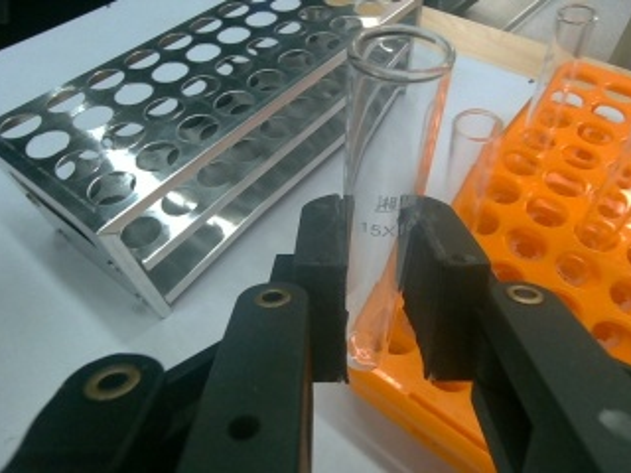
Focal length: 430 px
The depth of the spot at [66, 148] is 19.6 centimeters.
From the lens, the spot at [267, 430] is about 4.8 centimeters away.
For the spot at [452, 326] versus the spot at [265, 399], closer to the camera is the spot at [265, 399].
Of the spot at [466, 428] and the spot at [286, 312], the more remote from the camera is the spot at [466, 428].
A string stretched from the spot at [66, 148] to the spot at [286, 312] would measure 17.2 centimeters.
